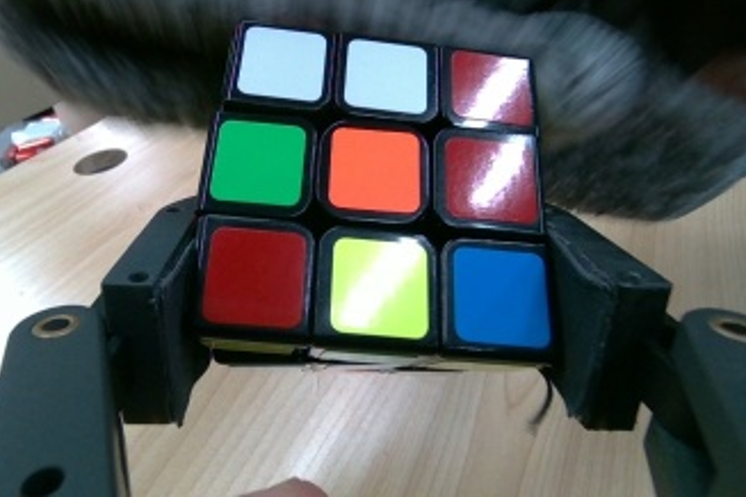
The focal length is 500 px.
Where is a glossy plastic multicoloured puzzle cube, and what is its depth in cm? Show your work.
Location: (373, 240)
Edges: (202, 188), (541, 205)
Size in pixels = √((541 − 202)² + (205 − 188)²) = 339 px
Physical size ≈ 6.3 cm
Depth = focal length × physical size ÷ size in pixels = 500 × 6.3 ÷ 339 = 9.3 cm
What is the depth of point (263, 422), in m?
0.216
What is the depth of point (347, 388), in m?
0.225
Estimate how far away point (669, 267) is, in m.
0.262
